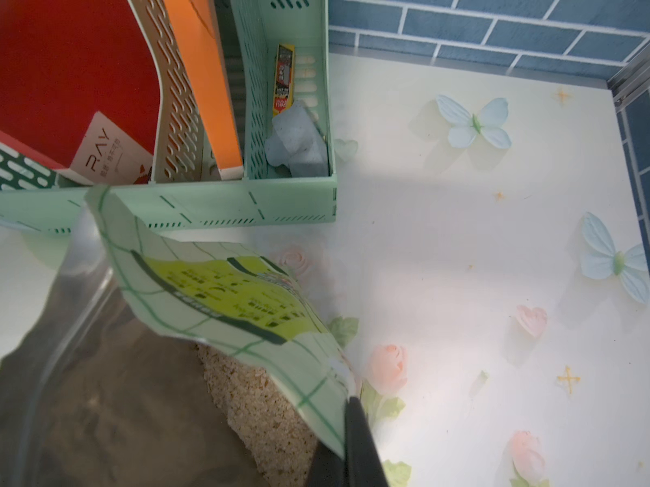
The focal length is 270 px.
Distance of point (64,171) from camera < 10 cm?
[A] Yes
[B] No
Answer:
[B] No
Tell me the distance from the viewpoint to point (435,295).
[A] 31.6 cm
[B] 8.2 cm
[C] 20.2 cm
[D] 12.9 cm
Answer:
[A] 31.6 cm
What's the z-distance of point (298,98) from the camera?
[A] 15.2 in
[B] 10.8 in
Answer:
[A] 15.2 in
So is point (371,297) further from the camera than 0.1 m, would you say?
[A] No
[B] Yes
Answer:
[B] Yes
